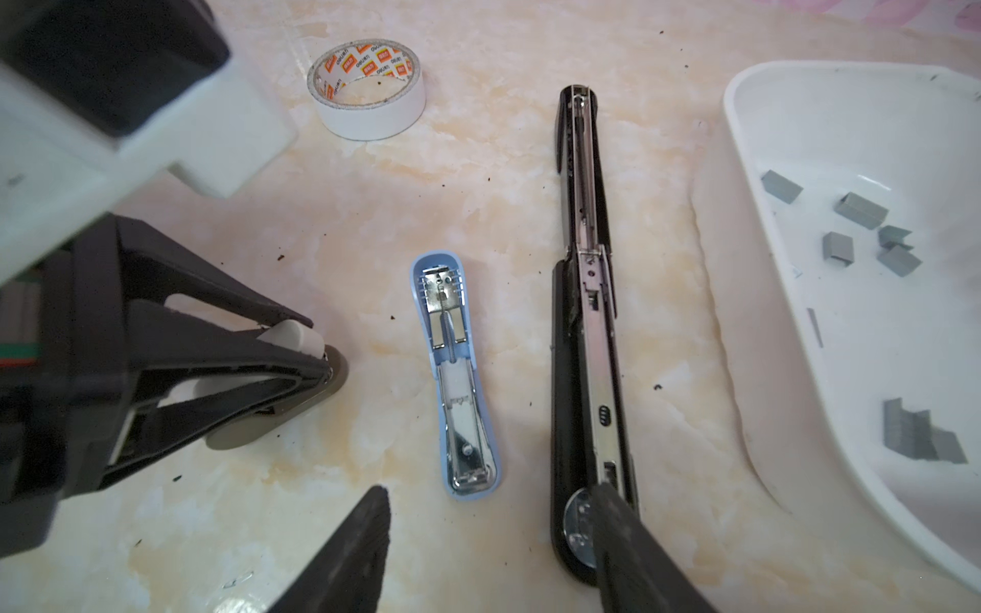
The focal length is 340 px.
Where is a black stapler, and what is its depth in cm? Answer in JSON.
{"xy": [586, 328], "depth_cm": 17.0}
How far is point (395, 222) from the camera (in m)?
0.237
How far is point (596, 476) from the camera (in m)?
0.139
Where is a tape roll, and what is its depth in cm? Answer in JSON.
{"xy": [366, 90], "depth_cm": 30.3}
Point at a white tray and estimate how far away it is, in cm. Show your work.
Location: (744, 254)
Opposite edges: (836, 61), (836, 539)
Size in the image = 539 - 61 = 478 px
Actual size ≈ 23.8 cm
Depth = focal length * actual size / size in the image = 340 * 23.8 / 478 = 16.9 cm
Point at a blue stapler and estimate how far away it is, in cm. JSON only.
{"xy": [461, 382], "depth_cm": 17.4}
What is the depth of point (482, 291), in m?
0.212
